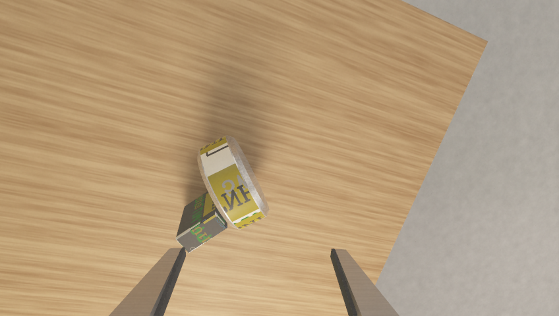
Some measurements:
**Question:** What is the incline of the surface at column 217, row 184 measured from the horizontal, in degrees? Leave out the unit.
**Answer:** 27

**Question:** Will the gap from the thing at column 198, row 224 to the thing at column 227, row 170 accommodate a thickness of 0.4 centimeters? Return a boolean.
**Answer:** true

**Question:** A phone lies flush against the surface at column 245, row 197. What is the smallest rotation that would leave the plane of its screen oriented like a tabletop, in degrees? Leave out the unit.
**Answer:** 1

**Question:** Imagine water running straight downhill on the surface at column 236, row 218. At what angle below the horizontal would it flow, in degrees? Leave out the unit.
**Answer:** 22

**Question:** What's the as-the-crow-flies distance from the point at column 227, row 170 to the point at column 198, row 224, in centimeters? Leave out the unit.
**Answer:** 6.2

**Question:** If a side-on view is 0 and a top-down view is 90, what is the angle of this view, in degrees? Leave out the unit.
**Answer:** 69

